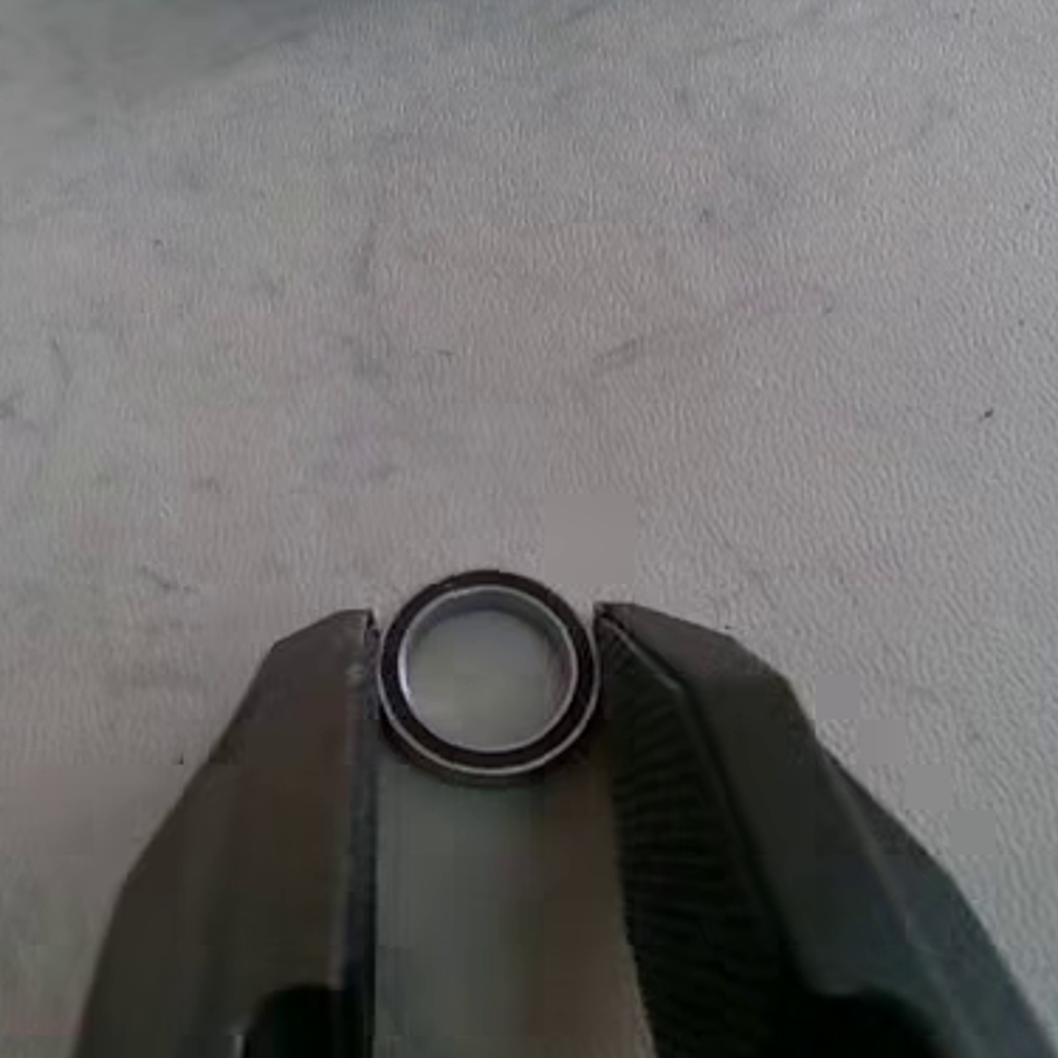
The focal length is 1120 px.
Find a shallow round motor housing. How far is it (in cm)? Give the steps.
Location: (486, 664)
Edges: (488, 571), (488, 782)
Size in pixels = 782 − 571 = 211 px
Physical size ≈ 2.0 cm
Depth = focal length × physical size / size in pixels = 1120 × 2.0 / 211 = 10.6 cm
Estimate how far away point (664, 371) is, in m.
0.118
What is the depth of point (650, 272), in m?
0.125
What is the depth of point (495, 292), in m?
0.125
